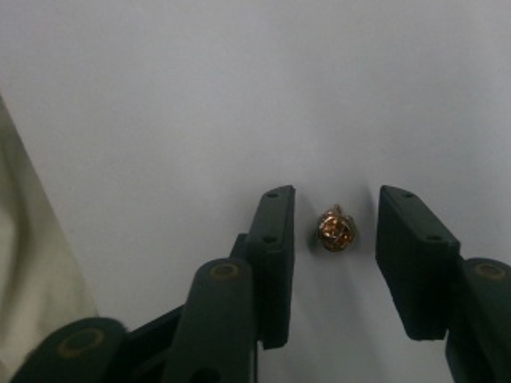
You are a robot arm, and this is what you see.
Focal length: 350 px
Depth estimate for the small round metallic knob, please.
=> 11 centimetres
